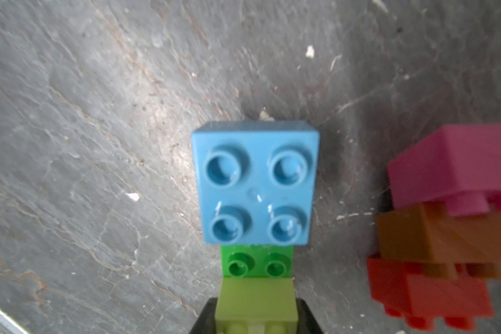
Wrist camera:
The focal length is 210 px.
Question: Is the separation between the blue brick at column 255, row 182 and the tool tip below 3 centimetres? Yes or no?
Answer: No.

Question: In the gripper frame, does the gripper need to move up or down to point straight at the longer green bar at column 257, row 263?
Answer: up

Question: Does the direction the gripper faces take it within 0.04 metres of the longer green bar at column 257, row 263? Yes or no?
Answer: Yes.

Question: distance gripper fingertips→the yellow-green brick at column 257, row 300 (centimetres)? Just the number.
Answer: 1.5

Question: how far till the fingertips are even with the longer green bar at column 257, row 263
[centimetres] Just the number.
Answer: 0.5

